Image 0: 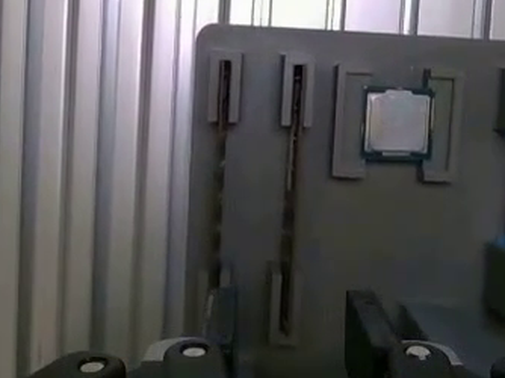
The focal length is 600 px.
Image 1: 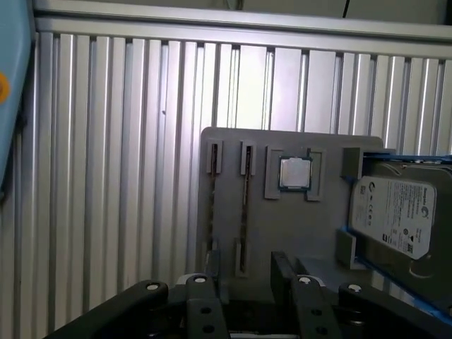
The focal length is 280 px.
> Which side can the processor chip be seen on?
right
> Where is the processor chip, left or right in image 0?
right
